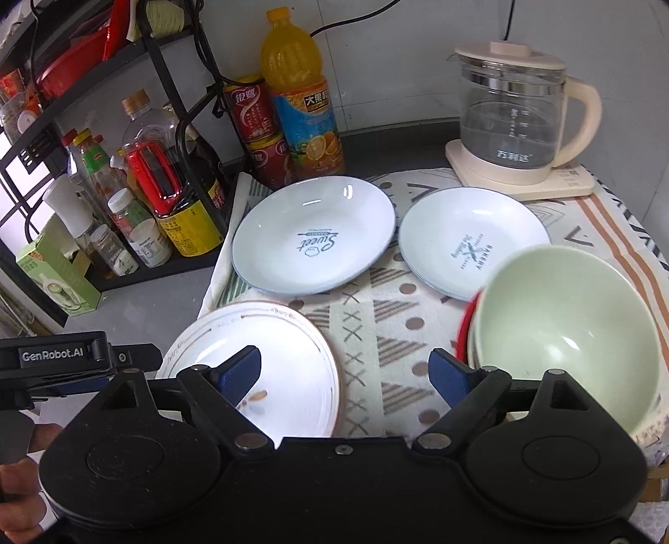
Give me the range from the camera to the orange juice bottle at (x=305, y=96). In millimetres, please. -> Somewhere near 351 millimetres.
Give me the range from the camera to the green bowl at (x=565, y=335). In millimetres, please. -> Somewhere near 211 millimetres.
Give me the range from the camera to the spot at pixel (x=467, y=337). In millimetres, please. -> Somewhere near 193 millimetres.
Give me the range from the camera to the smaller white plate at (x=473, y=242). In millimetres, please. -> Somewhere near 337 millimetres.
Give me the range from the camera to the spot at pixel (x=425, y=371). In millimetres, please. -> Somewhere near 262 millimetres.
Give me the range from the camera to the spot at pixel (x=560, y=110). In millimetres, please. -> Somewhere near 279 millimetres.
